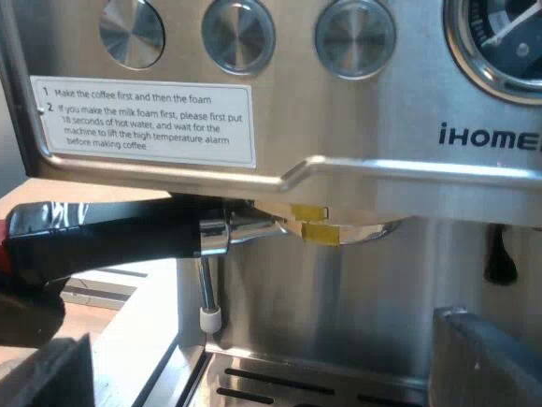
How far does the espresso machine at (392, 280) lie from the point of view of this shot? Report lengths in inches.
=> 12.1 in
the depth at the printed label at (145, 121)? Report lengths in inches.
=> 6.7 in
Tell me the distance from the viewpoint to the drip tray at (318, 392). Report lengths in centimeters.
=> 33.1 cm
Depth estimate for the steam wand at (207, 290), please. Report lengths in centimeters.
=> 33.5 cm
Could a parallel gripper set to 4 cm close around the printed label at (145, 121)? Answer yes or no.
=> Yes
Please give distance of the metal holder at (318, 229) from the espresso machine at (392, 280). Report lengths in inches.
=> 4.4 in
